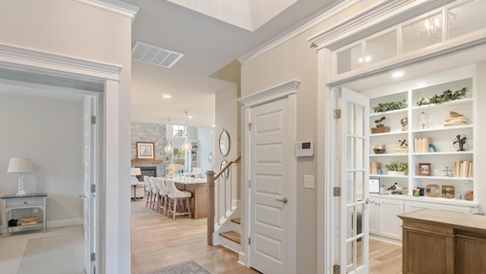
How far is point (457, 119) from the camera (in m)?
3.941
